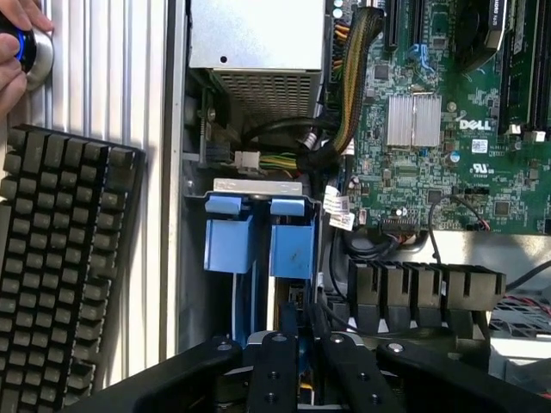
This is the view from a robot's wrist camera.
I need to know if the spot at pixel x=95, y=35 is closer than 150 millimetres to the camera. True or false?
False
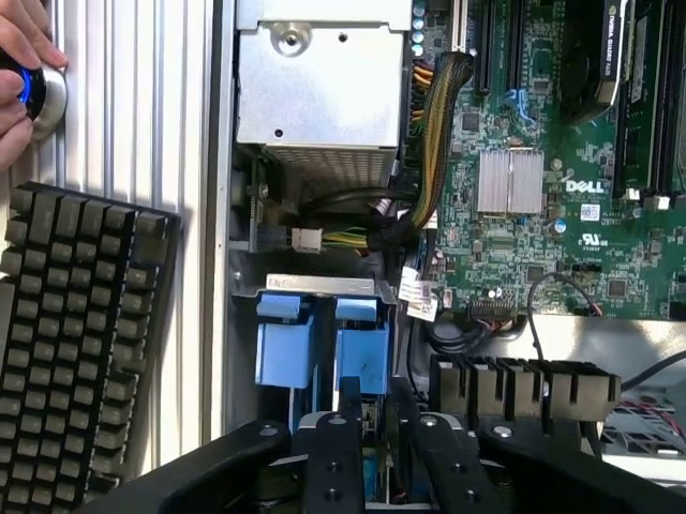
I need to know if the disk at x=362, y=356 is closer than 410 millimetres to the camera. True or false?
True
